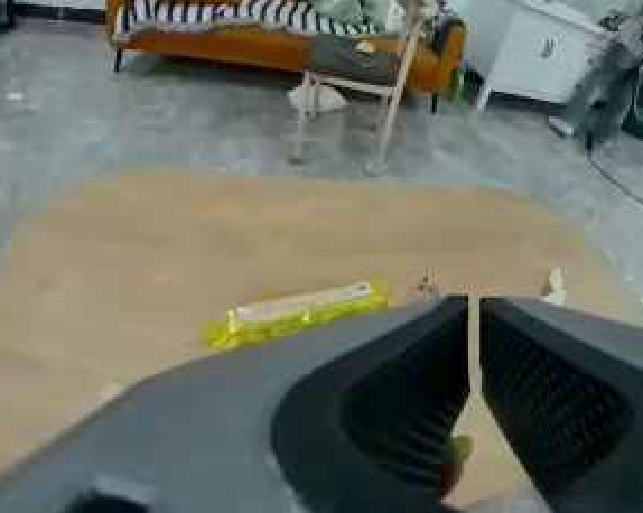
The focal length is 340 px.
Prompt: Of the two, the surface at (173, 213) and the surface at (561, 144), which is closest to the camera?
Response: The surface at (173, 213).

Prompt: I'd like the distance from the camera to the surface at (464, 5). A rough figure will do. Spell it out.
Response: One hundred sixty-seven centimetres.

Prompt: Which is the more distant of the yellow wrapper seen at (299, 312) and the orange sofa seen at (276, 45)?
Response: The orange sofa.

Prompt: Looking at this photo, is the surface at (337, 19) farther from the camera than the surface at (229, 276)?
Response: Yes.

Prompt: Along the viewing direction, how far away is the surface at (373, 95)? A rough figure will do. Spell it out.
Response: One hundred seventy-nine centimetres.

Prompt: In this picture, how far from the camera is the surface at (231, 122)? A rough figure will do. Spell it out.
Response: One hundred forty-six centimetres.

